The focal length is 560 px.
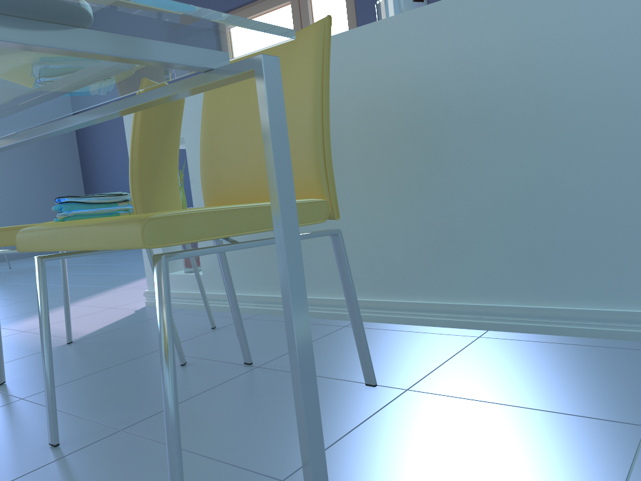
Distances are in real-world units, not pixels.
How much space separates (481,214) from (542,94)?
0.30 meters

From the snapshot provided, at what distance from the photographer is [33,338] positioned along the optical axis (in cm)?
185

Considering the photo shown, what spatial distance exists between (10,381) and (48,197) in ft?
17.5

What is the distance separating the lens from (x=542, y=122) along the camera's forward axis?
122 centimetres

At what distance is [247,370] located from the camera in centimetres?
126

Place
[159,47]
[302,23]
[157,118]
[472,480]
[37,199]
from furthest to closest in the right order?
[37,199] → [302,23] → [157,118] → [472,480] → [159,47]

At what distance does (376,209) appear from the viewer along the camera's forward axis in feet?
4.97

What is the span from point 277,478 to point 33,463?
43 centimetres

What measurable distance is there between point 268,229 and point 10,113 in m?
0.51

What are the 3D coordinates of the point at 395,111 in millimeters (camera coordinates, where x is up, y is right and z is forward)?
(334, 195, 1436)

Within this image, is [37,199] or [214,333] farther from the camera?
[37,199]

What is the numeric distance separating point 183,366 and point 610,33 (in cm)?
119

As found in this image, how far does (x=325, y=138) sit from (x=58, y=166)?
19.9ft

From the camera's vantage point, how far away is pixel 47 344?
945mm

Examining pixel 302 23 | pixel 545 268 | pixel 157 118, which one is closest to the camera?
pixel 545 268

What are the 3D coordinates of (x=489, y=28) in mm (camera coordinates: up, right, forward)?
(482, 384, 1264)

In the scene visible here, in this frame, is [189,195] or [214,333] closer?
[214,333]

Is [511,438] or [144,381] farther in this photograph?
[144,381]

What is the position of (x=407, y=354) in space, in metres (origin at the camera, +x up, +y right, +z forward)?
(-0.25, 0.20, 1.24)

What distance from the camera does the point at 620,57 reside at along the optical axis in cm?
112

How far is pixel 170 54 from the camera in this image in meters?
0.65

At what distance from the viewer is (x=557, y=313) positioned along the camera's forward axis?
1248mm

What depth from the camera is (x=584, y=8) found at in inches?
45.0
